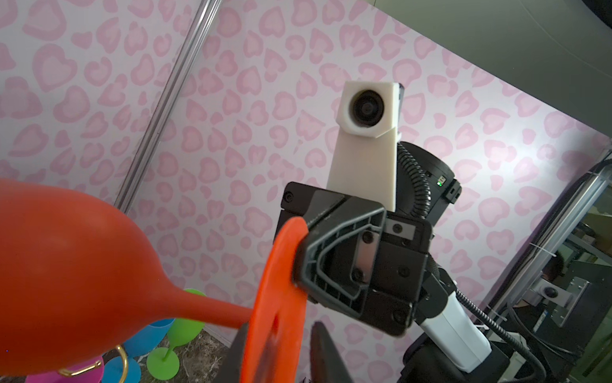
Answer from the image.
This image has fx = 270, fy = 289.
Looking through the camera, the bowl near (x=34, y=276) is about 0.087 metres away.
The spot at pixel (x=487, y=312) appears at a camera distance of 0.740 metres.
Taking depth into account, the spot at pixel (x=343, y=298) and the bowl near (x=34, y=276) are 0.139 metres apart.
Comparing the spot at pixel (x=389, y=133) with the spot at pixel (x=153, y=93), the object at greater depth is the spot at pixel (x=153, y=93).
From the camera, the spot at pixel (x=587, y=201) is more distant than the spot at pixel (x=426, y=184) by 0.453 metres.
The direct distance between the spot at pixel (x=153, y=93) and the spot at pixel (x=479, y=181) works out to 0.880 metres.
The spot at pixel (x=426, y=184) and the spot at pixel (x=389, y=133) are 0.087 metres apart.
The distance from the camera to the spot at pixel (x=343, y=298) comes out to 0.154 metres.
